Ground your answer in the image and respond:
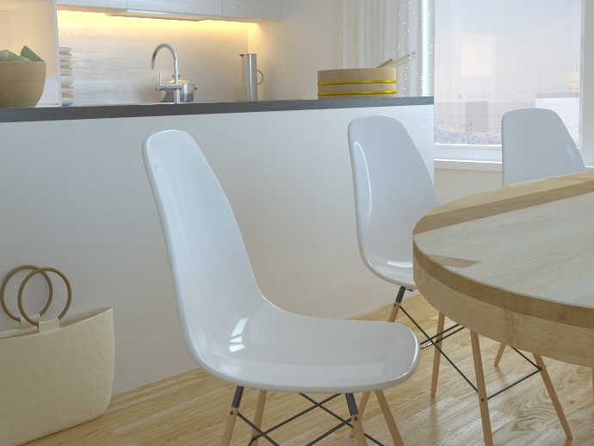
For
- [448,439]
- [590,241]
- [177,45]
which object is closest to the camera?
[590,241]

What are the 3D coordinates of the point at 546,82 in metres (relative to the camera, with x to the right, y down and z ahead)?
(1.43, -0.82, 4.48)

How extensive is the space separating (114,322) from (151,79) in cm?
319

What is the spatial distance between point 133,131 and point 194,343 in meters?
1.27

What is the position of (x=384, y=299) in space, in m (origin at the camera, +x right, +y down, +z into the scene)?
(0.40, 0.35, 3.56)

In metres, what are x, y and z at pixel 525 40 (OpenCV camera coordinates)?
(1.34, -1.07, 4.53)

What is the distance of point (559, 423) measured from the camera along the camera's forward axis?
7.57ft

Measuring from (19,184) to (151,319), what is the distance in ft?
2.24

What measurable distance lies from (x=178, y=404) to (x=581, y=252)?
1.62m

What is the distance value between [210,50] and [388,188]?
3.76 metres

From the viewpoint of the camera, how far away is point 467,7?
474 cm

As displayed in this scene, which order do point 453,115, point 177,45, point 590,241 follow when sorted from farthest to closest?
point 177,45 > point 453,115 > point 590,241

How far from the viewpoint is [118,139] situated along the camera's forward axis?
95.2 inches

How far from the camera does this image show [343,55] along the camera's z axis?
17.2ft

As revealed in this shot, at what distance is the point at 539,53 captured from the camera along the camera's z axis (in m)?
4.48

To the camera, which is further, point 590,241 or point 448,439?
point 448,439

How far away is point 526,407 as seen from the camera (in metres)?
2.42

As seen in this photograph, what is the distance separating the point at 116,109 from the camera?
7.88ft

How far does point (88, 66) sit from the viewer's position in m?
4.95

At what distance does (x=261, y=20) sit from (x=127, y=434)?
405cm

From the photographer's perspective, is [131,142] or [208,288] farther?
[131,142]

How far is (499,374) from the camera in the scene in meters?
2.69

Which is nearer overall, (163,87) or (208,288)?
(208,288)
